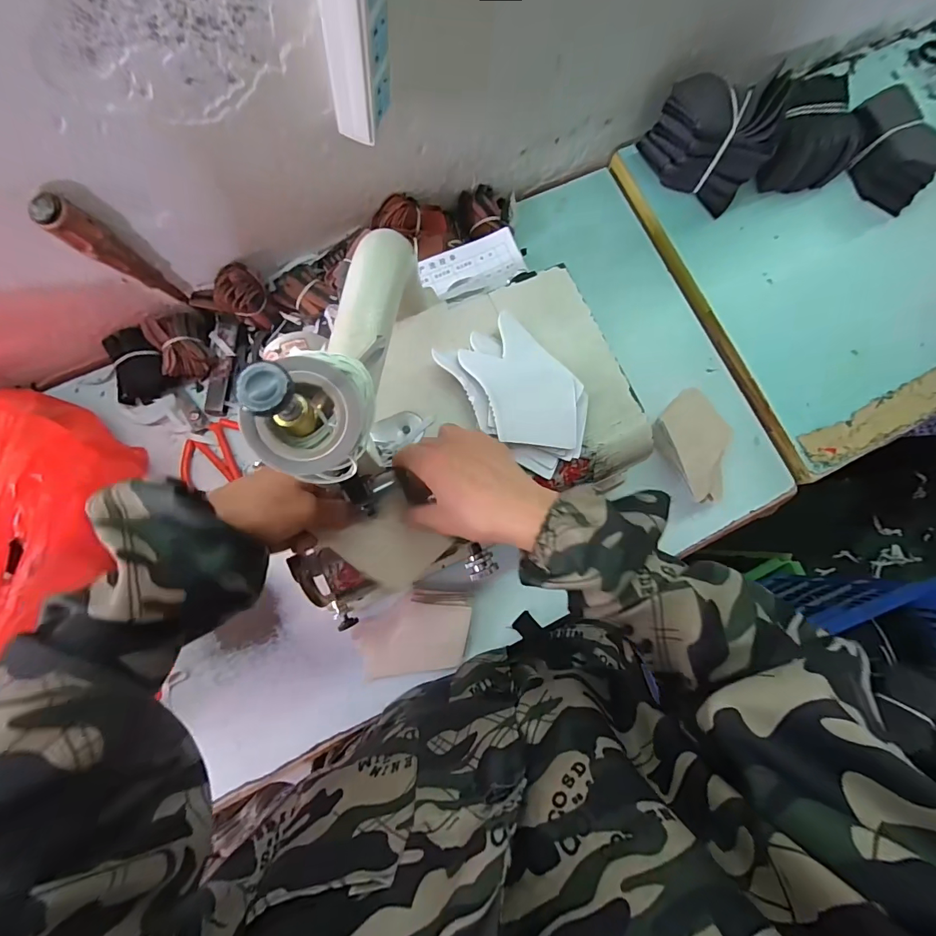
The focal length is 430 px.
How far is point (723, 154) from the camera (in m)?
0.520
